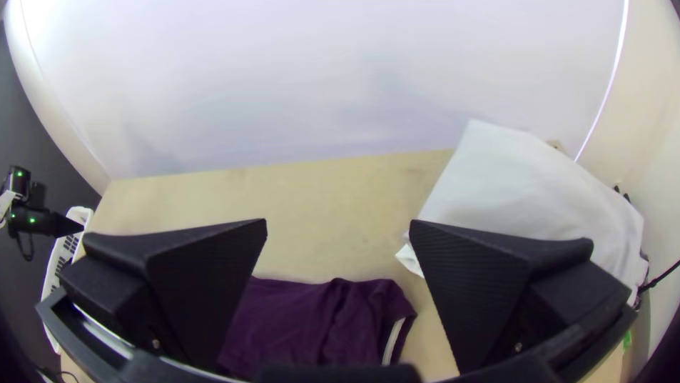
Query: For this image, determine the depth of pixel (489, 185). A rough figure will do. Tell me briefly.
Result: 22cm.
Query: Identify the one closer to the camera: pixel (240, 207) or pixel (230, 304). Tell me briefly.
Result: That's pixel (230, 304).
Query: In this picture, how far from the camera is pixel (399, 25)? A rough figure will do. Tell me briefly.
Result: 32cm, roughly.
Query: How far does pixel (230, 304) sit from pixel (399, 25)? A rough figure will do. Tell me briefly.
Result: Around 41cm.
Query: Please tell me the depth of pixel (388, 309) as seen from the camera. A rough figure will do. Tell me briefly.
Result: Roughly 23cm from the viewpoint.
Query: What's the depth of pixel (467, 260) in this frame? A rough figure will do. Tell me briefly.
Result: 7cm.
